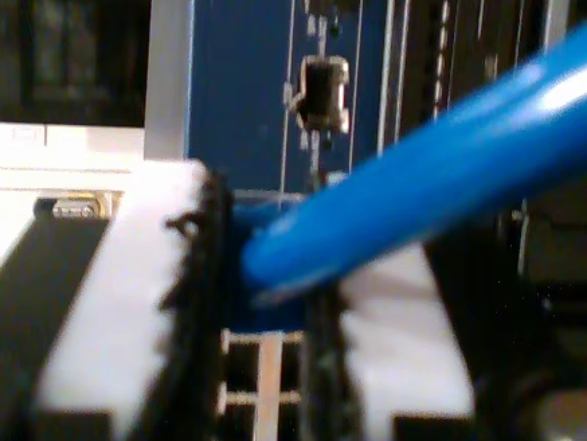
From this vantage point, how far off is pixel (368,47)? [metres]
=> 0.185 m, roughly.
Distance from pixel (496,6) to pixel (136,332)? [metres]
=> Roughly 0.134 m.
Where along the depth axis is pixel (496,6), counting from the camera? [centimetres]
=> Roughly 17.8 cm from the viewpoint.
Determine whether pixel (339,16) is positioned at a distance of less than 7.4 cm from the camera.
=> No
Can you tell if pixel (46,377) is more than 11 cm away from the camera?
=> No
